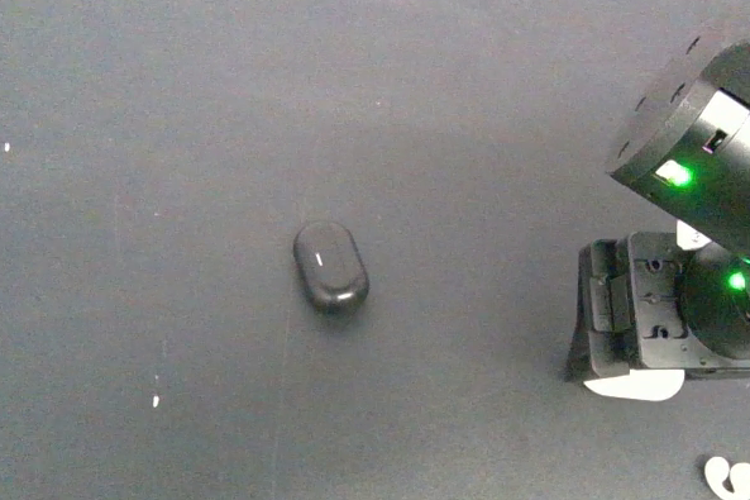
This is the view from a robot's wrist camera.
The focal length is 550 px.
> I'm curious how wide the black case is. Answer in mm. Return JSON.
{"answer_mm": 39}
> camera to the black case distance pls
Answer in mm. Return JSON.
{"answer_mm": 339}
